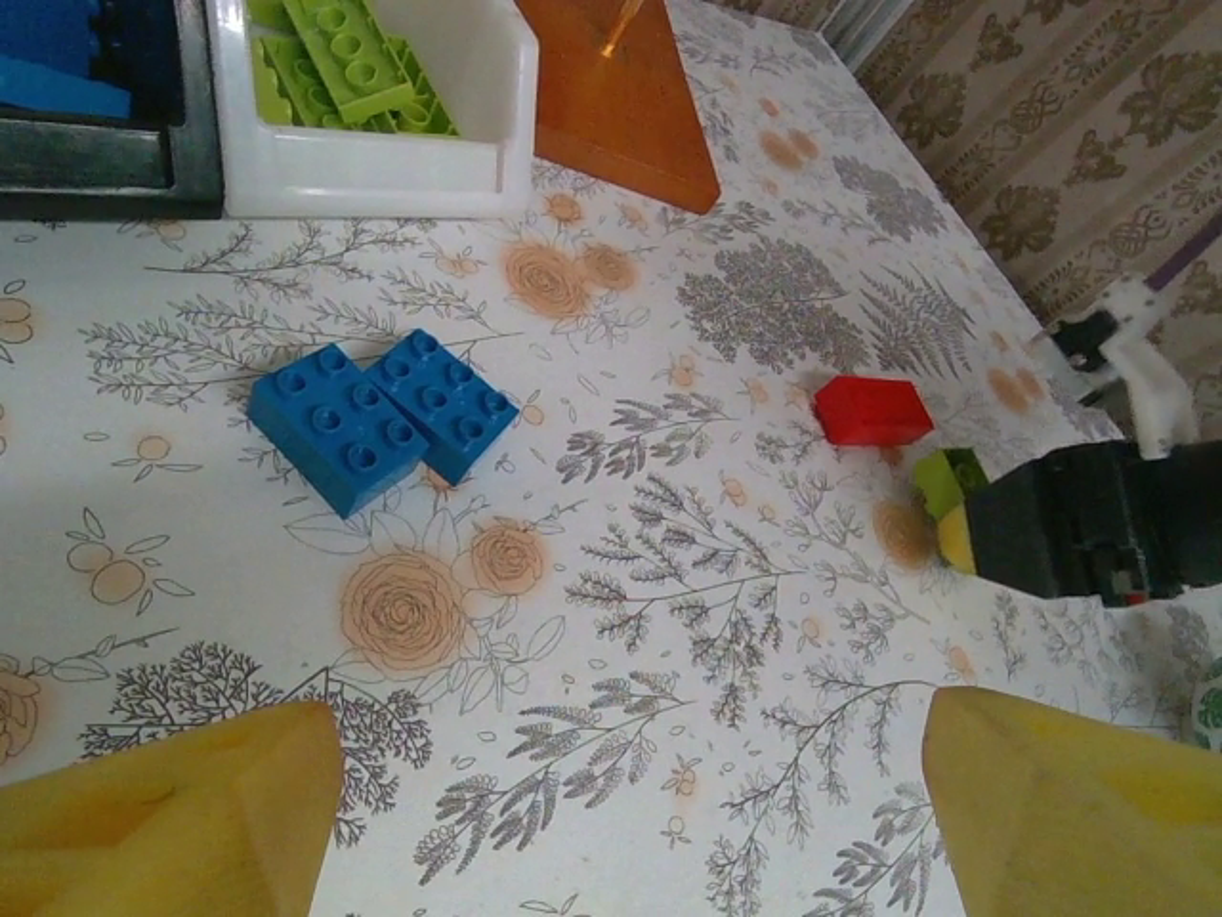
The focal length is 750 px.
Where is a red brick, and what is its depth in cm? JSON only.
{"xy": [873, 409], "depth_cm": 38.6}
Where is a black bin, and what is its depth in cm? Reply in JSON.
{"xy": [96, 176], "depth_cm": 21.6}
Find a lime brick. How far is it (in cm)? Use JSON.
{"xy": [946, 476], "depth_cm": 38.7}
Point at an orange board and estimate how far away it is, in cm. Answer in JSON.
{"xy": [621, 106], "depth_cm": 42.2}
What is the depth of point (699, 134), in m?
0.452
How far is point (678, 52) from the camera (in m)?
0.492
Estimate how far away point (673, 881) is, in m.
0.234
